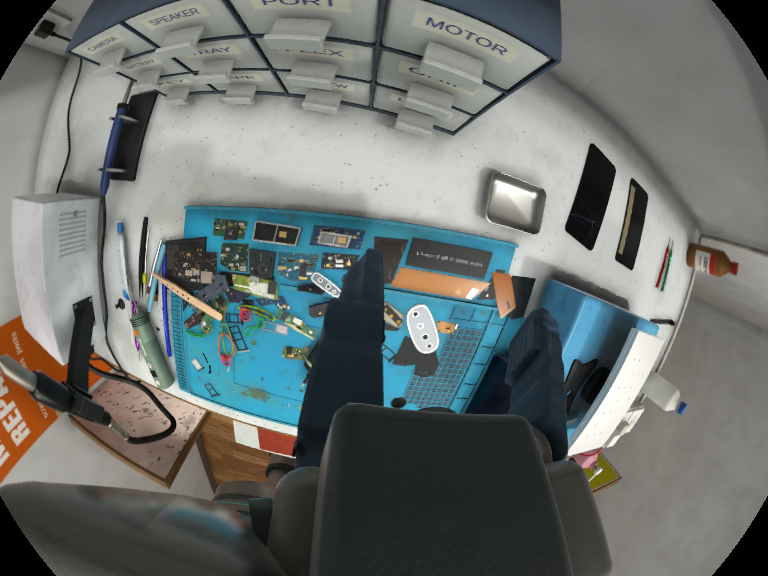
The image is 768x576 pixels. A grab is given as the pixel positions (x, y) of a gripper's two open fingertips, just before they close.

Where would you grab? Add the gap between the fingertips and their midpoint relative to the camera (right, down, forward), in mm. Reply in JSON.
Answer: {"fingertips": [[507, 237], [518, 172]], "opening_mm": 82, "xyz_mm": [153, -98, 274]}

